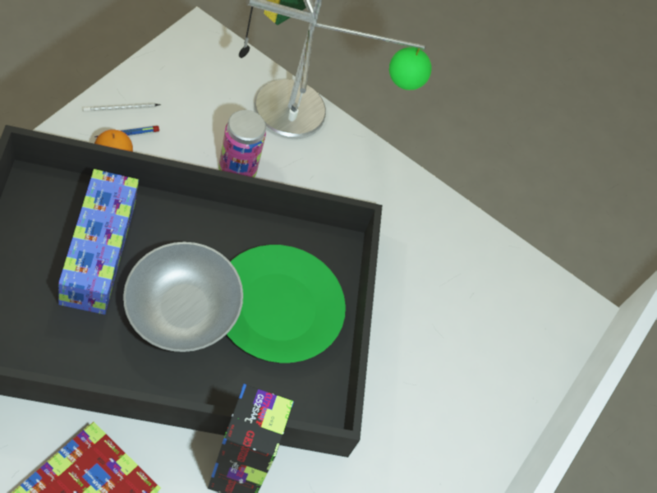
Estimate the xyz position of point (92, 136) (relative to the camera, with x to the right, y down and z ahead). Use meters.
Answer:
(-0.391, -0.182, 1.541)

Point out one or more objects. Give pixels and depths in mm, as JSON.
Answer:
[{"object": "plate", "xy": [286, 304], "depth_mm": 1446}, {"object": "bowl", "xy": [183, 297], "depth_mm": 1400}]

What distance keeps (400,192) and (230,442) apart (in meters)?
0.645

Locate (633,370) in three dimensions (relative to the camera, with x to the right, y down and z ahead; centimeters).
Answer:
(77.4, 31.6, 235.9)

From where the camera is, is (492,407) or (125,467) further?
(492,407)

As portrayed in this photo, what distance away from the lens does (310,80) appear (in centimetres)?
263.8

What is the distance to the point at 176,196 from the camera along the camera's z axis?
1.511m

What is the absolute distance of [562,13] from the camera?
3.008m

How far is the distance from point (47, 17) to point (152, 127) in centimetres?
118.4

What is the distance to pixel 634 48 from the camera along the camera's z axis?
299.2 cm

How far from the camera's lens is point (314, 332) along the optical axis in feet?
4.681

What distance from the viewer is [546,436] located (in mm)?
1364

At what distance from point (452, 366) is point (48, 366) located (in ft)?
1.997

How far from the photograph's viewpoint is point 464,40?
2849 mm

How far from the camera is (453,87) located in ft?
8.985

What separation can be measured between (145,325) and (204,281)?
0.376 feet

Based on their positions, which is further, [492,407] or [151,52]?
[151,52]

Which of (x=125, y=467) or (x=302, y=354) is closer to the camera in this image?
(x=125, y=467)
